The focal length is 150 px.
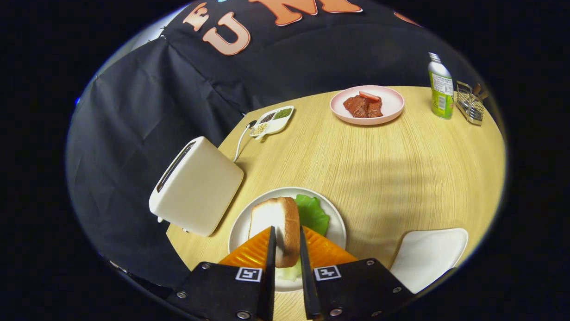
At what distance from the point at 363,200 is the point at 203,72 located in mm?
1177

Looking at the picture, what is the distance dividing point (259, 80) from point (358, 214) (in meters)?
0.878

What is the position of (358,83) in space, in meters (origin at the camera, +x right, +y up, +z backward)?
(0.291, 0.360, -0.484)

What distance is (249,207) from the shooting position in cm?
26.2

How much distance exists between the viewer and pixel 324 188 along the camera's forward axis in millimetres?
253

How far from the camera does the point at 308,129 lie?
40.0 centimetres

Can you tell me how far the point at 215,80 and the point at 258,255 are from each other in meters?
1.146

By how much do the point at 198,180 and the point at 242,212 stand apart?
0.119 meters

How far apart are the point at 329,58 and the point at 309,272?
67.7 centimetres

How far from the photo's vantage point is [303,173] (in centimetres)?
30.3

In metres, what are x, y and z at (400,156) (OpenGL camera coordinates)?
(0.200, 0.011, -0.208)

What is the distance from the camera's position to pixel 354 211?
7.73 inches

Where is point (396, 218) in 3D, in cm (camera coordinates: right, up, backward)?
(15.4, -8.9, -15.3)

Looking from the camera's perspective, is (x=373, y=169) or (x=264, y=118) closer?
(x=373, y=169)

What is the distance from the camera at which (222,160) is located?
33.1 centimetres

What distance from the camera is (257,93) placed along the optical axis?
0.892m

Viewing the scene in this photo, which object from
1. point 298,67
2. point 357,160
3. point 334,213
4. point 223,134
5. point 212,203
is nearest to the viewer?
point 334,213

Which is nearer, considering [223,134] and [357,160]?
[357,160]

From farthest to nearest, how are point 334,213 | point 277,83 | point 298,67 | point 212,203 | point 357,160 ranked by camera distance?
point 277,83 > point 298,67 > point 212,203 > point 357,160 > point 334,213

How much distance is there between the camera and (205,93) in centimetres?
84.9

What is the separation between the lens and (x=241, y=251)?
88 mm

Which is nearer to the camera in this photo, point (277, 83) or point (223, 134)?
point (277, 83)

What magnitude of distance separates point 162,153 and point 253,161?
2.283ft
